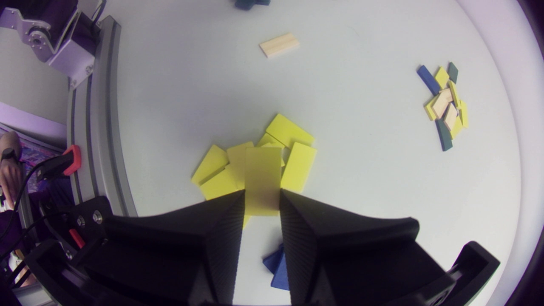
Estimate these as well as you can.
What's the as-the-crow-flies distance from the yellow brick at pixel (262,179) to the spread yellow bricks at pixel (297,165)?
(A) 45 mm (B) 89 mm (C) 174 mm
(A) 45 mm
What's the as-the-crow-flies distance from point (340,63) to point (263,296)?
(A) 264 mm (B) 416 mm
(A) 264 mm
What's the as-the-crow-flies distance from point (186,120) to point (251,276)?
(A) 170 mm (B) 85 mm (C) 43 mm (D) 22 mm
(A) 170 mm
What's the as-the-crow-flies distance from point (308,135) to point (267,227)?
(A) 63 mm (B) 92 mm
(B) 92 mm
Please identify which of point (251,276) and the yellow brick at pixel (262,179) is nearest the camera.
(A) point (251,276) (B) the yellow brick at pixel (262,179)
(B) the yellow brick at pixel (262,179)
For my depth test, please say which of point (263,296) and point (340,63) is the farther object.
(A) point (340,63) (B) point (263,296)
(A) point (340,63)
